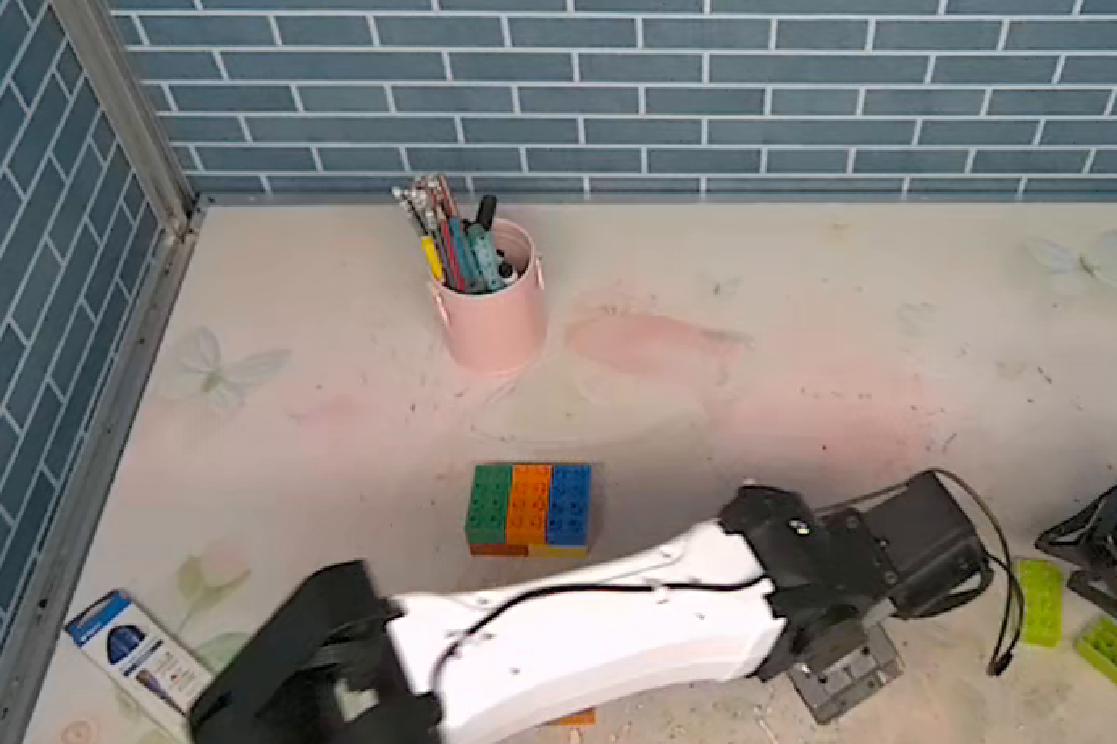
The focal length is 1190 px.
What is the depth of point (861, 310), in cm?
115.3
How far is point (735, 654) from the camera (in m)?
0.55
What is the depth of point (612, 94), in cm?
116.7
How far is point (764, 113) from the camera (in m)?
1.19
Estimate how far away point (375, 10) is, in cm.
109.2
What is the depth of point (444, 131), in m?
1.21
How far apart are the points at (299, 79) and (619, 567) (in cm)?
79.1
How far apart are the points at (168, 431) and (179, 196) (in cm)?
30.2
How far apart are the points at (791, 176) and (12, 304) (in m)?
0.73
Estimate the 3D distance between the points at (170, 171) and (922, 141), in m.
0.77
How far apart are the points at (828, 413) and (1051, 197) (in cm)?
38.3
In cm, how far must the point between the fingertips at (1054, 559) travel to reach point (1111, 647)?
9.7
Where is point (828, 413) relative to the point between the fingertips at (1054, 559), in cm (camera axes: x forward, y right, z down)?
19.6, -14.6, -9.0
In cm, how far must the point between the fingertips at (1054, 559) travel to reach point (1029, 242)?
42.8
